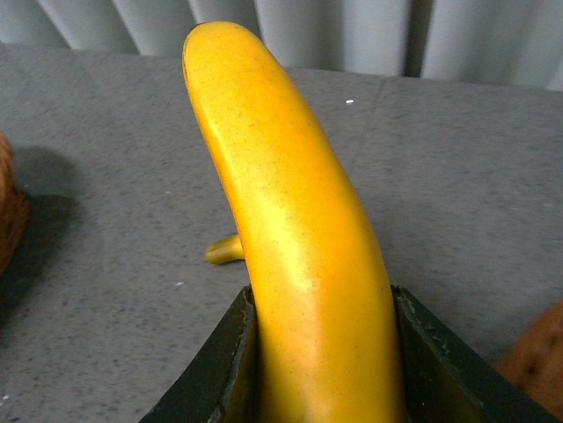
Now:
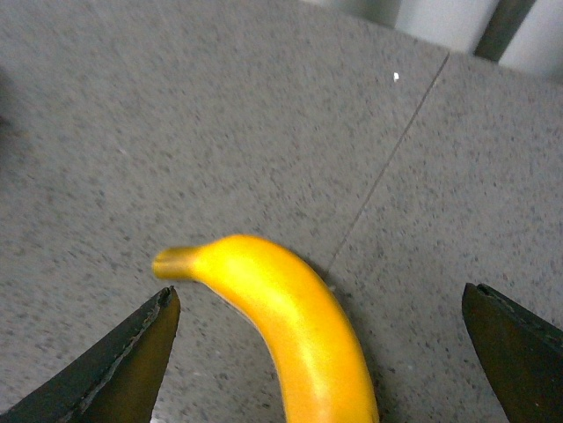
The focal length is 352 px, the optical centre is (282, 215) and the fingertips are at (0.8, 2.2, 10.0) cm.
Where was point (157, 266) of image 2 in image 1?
[209, 255]
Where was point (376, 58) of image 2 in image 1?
[333, 93]
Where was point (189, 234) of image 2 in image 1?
[226, 234]
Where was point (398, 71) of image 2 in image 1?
[350, 98]
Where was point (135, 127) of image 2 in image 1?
[172, 175]
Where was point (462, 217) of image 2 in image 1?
[413, 182]
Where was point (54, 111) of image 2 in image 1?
[112, 177]
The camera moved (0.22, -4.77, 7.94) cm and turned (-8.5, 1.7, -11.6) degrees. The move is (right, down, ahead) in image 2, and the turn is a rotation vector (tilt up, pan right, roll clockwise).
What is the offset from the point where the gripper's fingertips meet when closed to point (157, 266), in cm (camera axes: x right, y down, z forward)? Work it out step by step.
Match in image 1: (209, 255)
Lens distortion: small
Without the rotation = (209, 255) rotated by (8.5, -1.7, 11.6) degrees = (197, 186)
Parallax in y = 186 − 266 = -80 px
Pixels from centre = 186 − 215 = -29 px
Depth = (focal length × move down − pixels from centre × move ahead) ÷ parallax = (352 × (-4.77) − (-29) × 7.94) ÷ (-80) = (-1679.04 − (-230.26)) ÷ (-80) = -1448.78 ÷ (-80) = 18.1 cm
Right of the camera = (x − centre x) × depth ÷ focal length = (157 − 282) × 18.1 ÷ 352 = -6.4 cm
Down from the camera = (y − centre y) × depth ÷ focal length = (266 − 215) × 18.1 ÷ 352 = 2.6 cm
Offset = (right, down, depth) − fingertips = (-6.4, 2.6, 18.1) − (0.8, 2.2, 10.0) = (-7.2, 0.4, 8.1) cm
Between the fingers? no
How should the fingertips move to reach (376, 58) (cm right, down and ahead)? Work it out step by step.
Match in image 1: (333, 93)
Lens distortion: small
Without the rotation = (333, 93) rotated by (8.5, -1.7, 11.6) degrees = (356, 45)
Parallax in x = 356 − 376 = -20 px
Pixels from centre = 356 − 282 = 74 px
Depth = (focal length × move right − pixels from centre × move ahead) ÷ parallax = (352 × 0.22 − 74 × 7.94) ÷ (-20) = (77.44 − 587.56) ÷ (-20) = -510.12 ÷ (-20) = 25.5 cm
Right of the camera ≈ 7.0 cm
Down from the camera ≈ -11.5 cm
Offset = (right, down, depth) − fingertips = (7.0, -11.5, 25.5) − (0.8, 2.2, 10.0) = (6.2, -13.7, 15.5) cm
Between the fingers? no
